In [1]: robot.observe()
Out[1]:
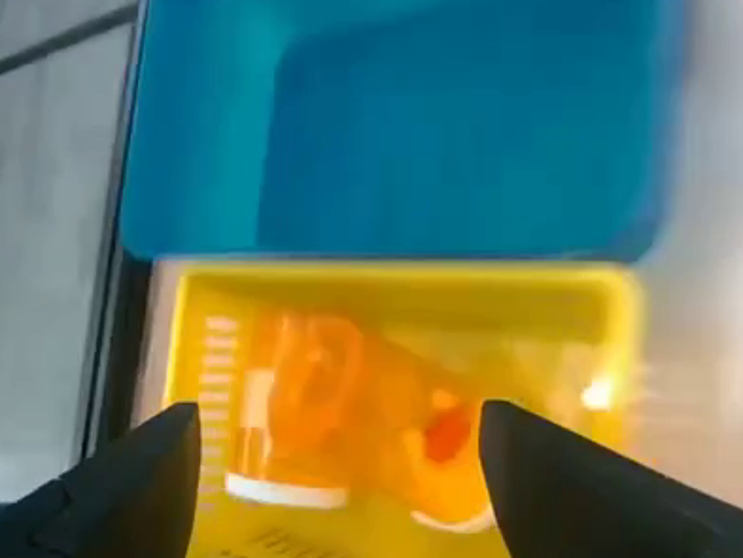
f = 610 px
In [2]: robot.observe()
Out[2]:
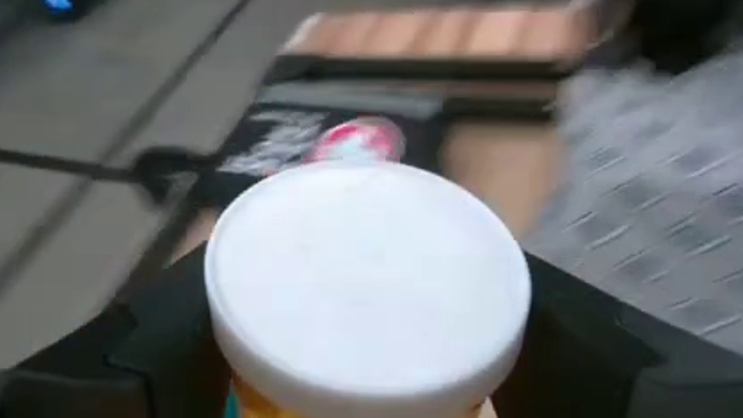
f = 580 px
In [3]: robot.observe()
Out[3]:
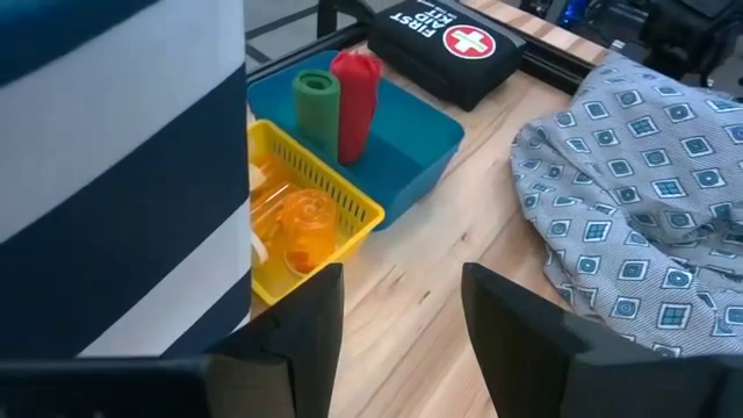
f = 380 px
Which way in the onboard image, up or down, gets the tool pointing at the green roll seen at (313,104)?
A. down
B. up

B.

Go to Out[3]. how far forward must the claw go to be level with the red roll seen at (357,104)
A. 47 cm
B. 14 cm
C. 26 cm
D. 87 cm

C.

